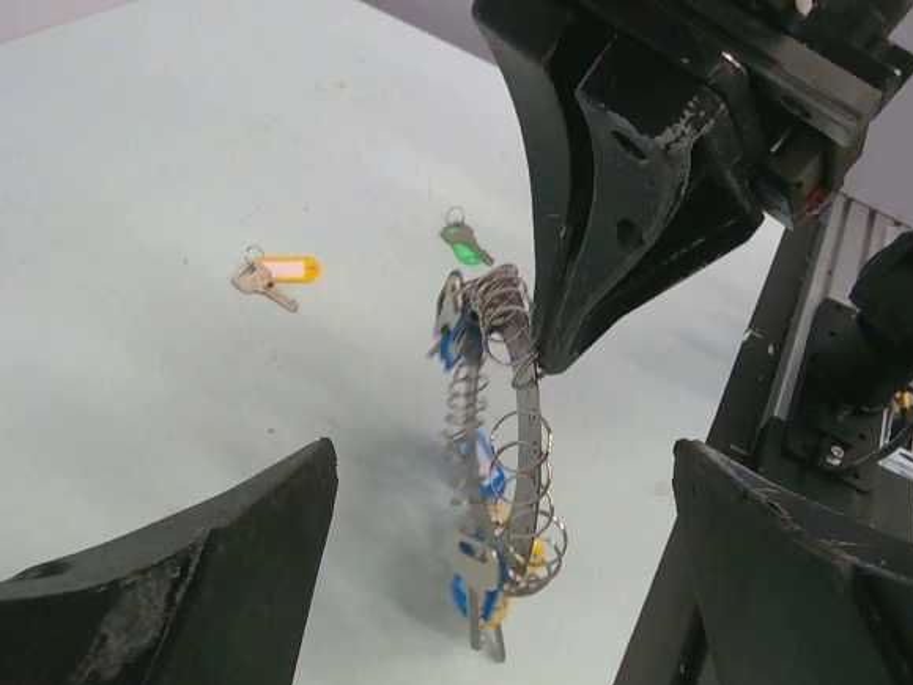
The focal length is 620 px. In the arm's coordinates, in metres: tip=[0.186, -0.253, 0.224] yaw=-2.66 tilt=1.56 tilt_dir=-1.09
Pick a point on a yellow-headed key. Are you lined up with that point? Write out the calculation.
Yellow-headed key: at (280, 273)
Where the gripper would land if lowered vertically: (422, 679)
Gap right in the picture ≈ -0.129 m
Gap up in the picture ≈ 0.269 m
Picture right, in the arm's axes = (cos(yaw), sin(yaw)) = (cos(-2.66), sin(-2.66)) = (-0.886, -0.463)
Picture up, in the arm's axes = (-sin(yaw), cos(yaw)) = (0.463, -0.886)
Move = gap right * picture right + gap up * picture up = -0.129 * (-0.886, -0.463) + 0.269 * (0.463, -0.886) = (0.239, -0.179) m
New position = tip + move = (0.186, -0.253) + (0.239, -0.179) = (0.425, -0.432) m
Length of the move = sqrt(0.239^2 + (-0.179)^2) = 0.299 m
Lined up (within 0.02 m)? 0.299 >= 0.02, so no
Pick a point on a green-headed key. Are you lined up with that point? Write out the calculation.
Green-headed key: at (462, 243)
Where the gripper would land if lowered vertically: (422, 679)
Gap right in the picture ≈ 0.003 m
Gap up in the picture ≈ 0.338 m
Picture right, in the arm's axes = (cos(yaw), sin(yaw)) = (cos(-2.66), sin(-2.66)) = (-0.886, -0.463)
Picture up, in the arm's axes = (-sin(yaw), cos(yaw)) = (0.463, -0.886)
Move = gap right * picture right + gap up * picture up = 0.003 * (-0.886, -0.463) + 0.338 * (0.463, -0.886) = (0.154, -0.301) m
New position = tip + move = (0.186, -0.253) + (0.154, -0.301) = (0.340, -0.554) m
Length of the move = sqrt(0.154^2 + (-0.301)^2) = 0.338 m
Lined up (within 0.02 m)? 0.338 >= 0.02, so no
